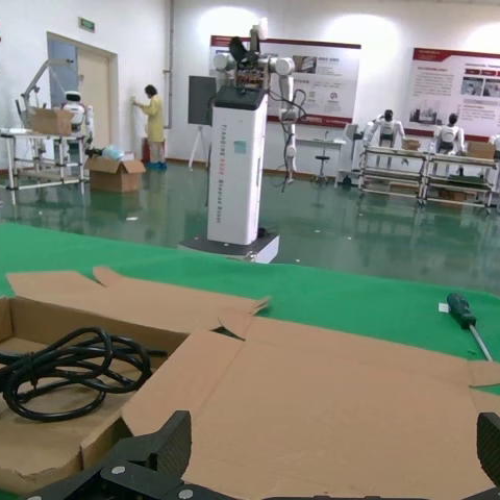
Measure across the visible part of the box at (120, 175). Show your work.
True size ≈ 57.6 cm
Edge pixels: (91, 173), (140, 177)
Size in the image = sqrt((140 - 91)^2 + (177 - 173)^2) = 49 px
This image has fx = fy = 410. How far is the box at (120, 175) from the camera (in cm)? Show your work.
Depth = focal length * true size / size in the image = 410 * 57.6 / 49 = 482.0 cm
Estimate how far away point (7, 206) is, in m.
3.79
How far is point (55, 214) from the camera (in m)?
3.70
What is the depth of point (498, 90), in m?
6.07
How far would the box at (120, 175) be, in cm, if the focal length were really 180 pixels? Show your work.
Depth = focal length * true size / size in the image = 180 * 57.6 / 49 = 211.6 cm
